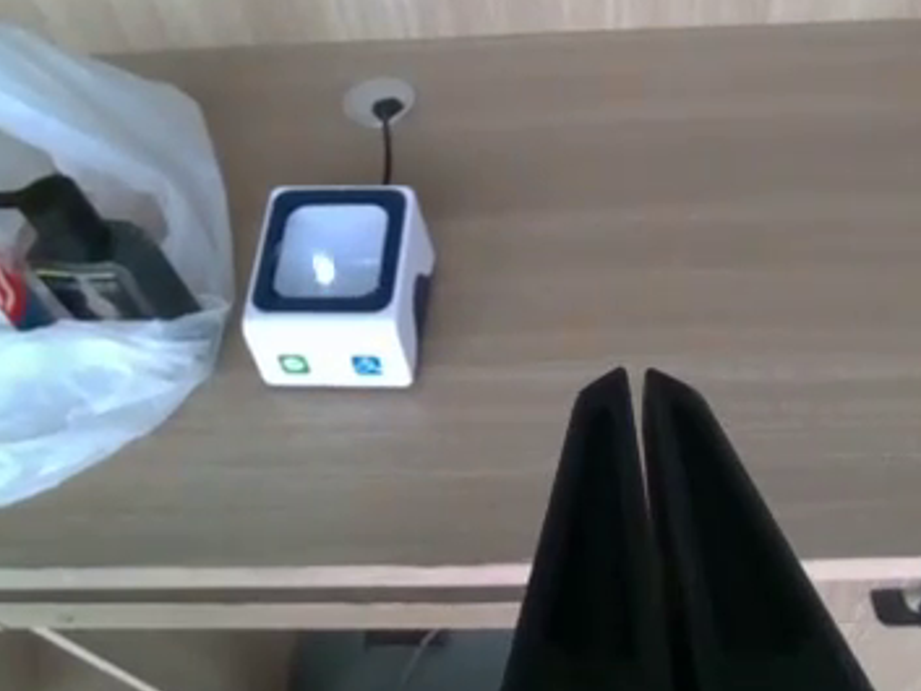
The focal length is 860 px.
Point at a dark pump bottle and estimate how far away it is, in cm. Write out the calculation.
Position in the image: (103, 267)
Opposite edges: (50, 291), (129, 223)
Size in the image = √((129 − 50)² + (291 − 223)²) = 104 px
Physical size ≈ 6.1 cm
Depth = focal length × physical size / size in the image = 860 × 6.1 / 104 = 50.4 cm
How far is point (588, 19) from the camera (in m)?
0.704
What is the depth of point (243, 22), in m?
0.705
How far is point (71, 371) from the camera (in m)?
0.473
